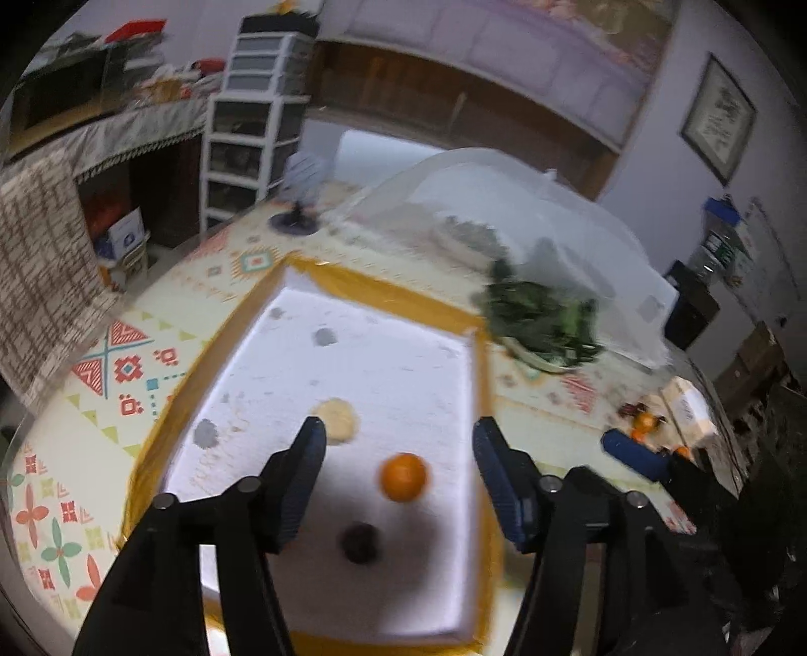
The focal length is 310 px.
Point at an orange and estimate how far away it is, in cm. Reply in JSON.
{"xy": [404, 475], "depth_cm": 19.5}
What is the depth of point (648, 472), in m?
0.14
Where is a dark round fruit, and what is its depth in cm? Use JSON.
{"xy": [359, 538], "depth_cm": 16.2}
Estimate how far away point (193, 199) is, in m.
1.17
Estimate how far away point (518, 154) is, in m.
1.22
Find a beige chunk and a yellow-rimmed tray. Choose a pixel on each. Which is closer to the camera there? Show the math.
Beige chunk: pixel (340, 420), depth ≈ 21.6 cm
Yellow-rimmed tray: pixel (334, 281), depth ≈ 32.4 cm
Depths: 21.6 < 32.4
Closer to the camera: beige chunk
